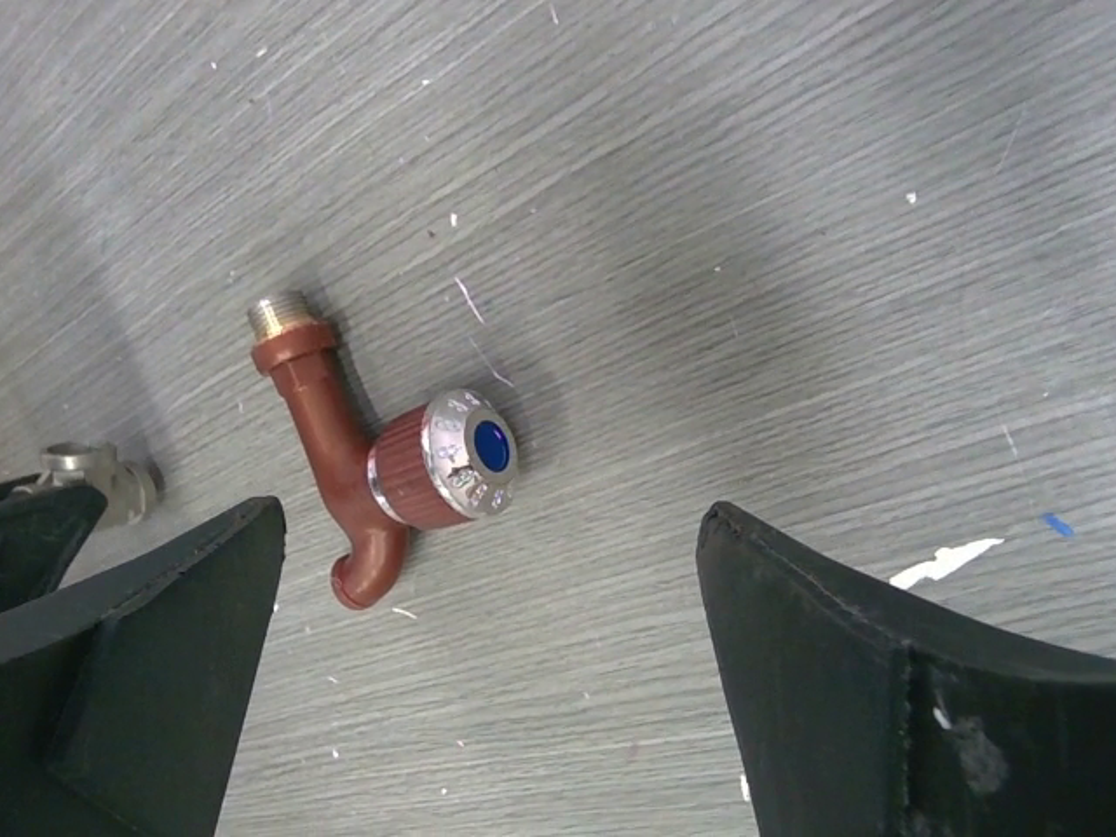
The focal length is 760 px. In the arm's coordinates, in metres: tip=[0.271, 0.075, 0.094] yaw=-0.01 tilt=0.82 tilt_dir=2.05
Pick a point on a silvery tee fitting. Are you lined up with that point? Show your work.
Silvery tee fitting: pixel (81, 462)
Spot straight below the gripper: (616, 445)
Offset right in the image ≈ -0.197 m
Offset up in the image ≈ -0.017 m
Image right, in the arm's axes = (cos(yaw), sin(yaw)) = (cos(-0.01), sin(-0.01)) = (1.000, -0.010)
Image up, in the arm's axes = (-sin(yaw), cos(yaw)) = (0.010, 1.000)
Move = offset right · image right + offset up · image up = -0.197 · (1.000, -0.010) + (-0.017) · (0.010, 1.000) = (-0.197, -0.015) m
Target = tip + move = (0.271, 0.075) + (-0.197, -0.015) = (0.074, 0.060) m
Length of the move = √((-0.197)² + (-0.015)²) = 0.198 m
Lined up (within 0.02 m)? 0.198 ≥ 0.02, so no
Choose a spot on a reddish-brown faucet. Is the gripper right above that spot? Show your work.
Reddish-brown faucet: pixel (424, 480)
Spot straight below the gripper: (616, 445)
Offset right in the image ≈ -0.043 m
Offset up in the image ≈ -0.006 m
Image right, in the arm's axes = (cos(yaw), sin(yaw)) = (cos(-0.01), sin(-0.01)) = (1.000, -0.010)
Image up, in the arm's axes = (-sin(yaw), cos(yaw)) = (0.010, 1.000)
Move = offset right · image right + offset up · image up = -0.043 · (1.000, -0.010) + (-0.006) · (0.010, 1.000) = (-0.043, -0.006) m
Target = tip + move = (0.271, 0.075) + (-0.043, -0.006) = (0.228, 0.069) m
Length of the move = √((-0.043)² + (-0.006)²) = 0.043 m
Lined up (within 0.02 m)? 0.043 ≥ 0.02, so no
